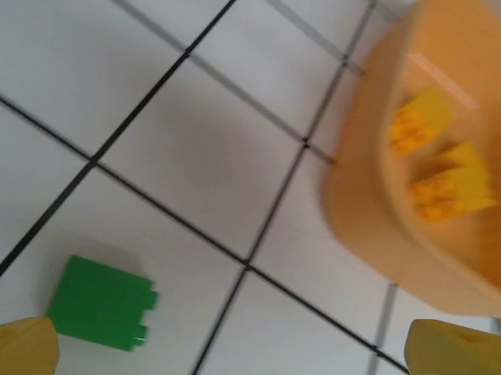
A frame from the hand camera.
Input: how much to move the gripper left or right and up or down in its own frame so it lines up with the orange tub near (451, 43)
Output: right 193 mm and up 62 mm
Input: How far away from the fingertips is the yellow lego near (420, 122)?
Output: 231 mm
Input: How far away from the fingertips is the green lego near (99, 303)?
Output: 80 mm
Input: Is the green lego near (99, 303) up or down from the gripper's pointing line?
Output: down
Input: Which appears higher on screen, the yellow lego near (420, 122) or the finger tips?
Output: the yellow lego near (420, 122)
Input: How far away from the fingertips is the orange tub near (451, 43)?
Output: 338 mm
